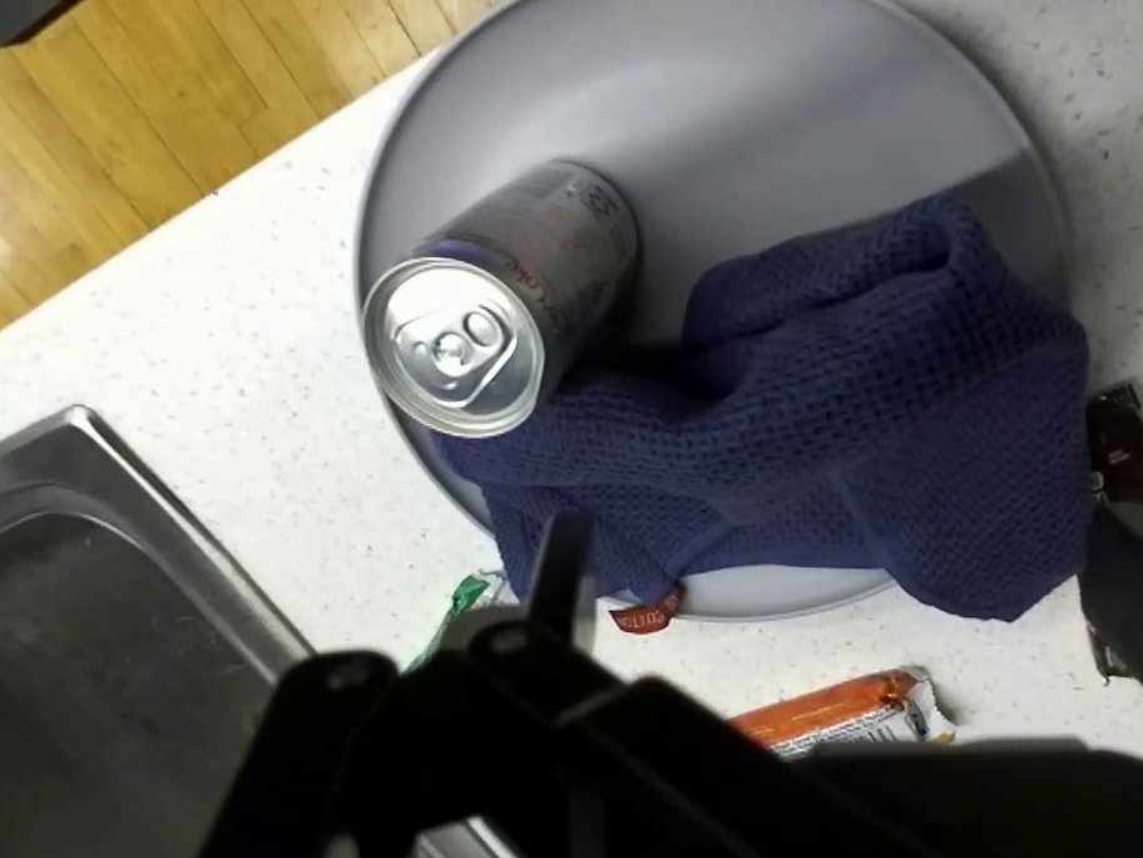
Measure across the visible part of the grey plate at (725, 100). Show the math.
Real size ≈ 22.9 cm
Edge pixels: (371, 171), (1043, 171)
Size in the image = 1043 - 371 = 672 px
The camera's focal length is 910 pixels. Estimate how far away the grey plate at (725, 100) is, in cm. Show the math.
Depth = focal length × real size / size in the image = 910 × 22.9 / 672 = 31.0 cm
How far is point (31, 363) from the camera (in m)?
0.42
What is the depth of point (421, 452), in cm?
38.8
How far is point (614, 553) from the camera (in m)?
0.40
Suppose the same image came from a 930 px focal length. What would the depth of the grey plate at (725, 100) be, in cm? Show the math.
Depth = focal length × real size / size in the image = 930 × 22.9 / 672 = 31.7 cm
